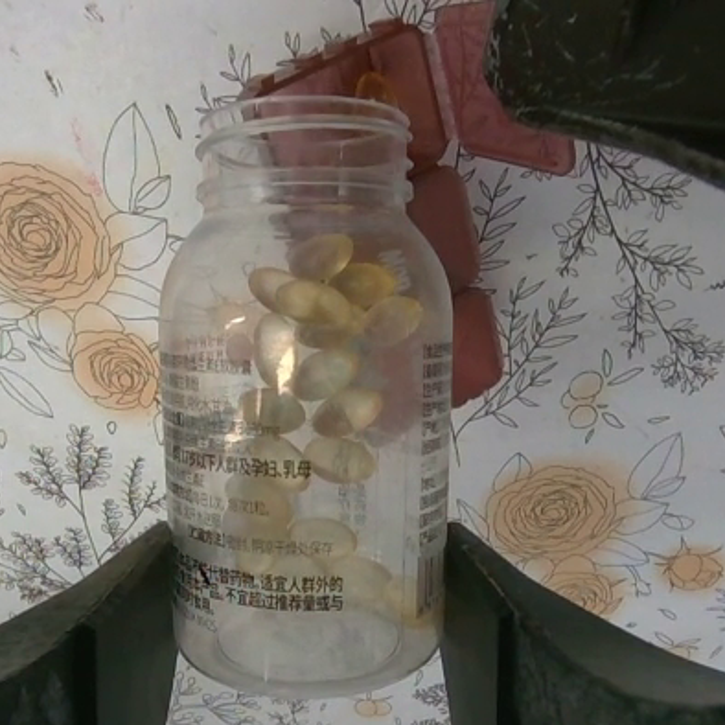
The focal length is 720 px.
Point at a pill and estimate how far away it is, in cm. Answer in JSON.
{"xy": [352, 409], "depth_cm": 10.9}
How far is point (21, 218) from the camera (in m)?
0.18
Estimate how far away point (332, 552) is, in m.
0.11
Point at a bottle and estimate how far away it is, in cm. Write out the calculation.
Position in the image: (308, 321)
Endpoints: (306, 96), (306, 696)
Span in the image = 696 − 96 = 600 px
Real span ≈ 9.2 cm
Distance = focal length × real span / span in the image = 720 × 9.2 / 600 = 11.0 cm
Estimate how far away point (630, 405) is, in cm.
20.6
